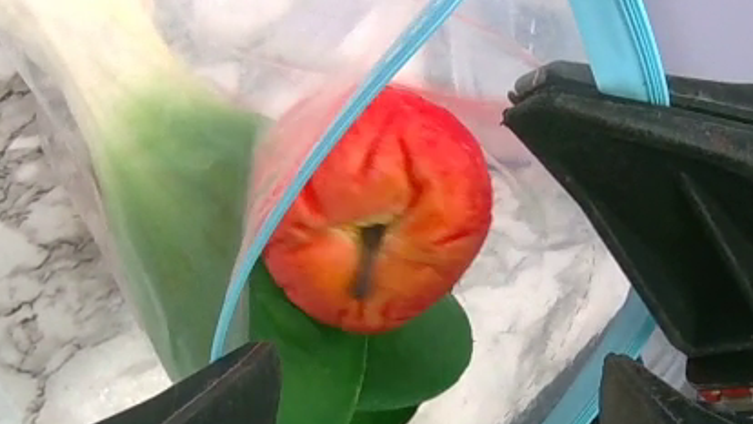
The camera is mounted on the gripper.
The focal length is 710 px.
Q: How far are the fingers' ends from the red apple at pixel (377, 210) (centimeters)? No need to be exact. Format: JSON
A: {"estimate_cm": 5}
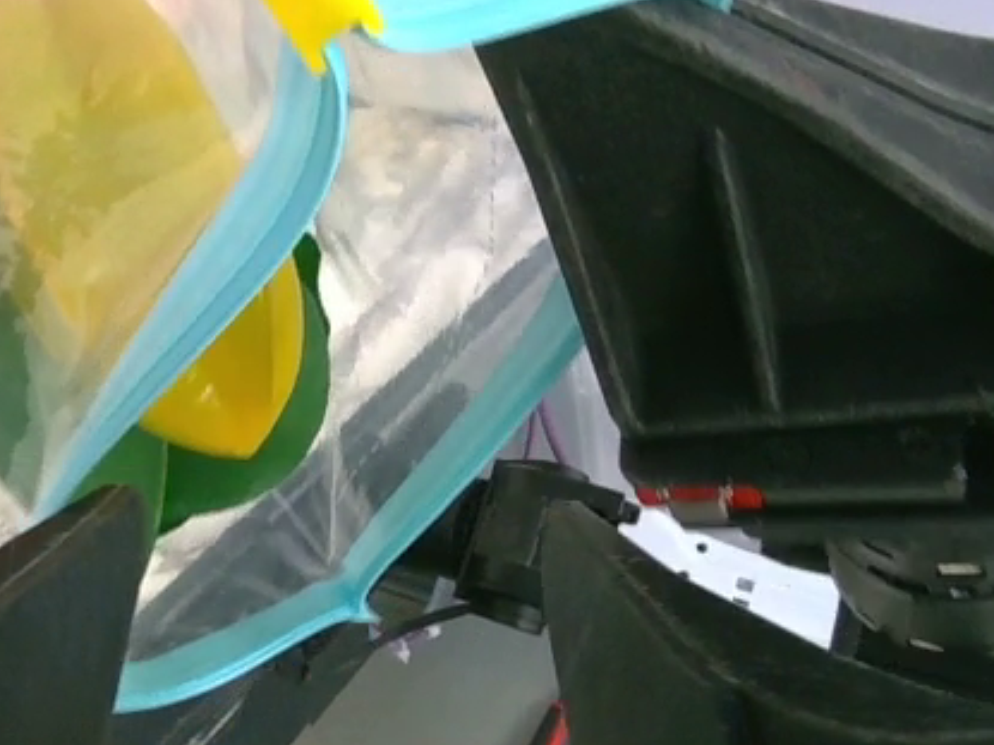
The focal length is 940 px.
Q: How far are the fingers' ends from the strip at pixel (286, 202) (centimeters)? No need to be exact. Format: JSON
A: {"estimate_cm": 5}
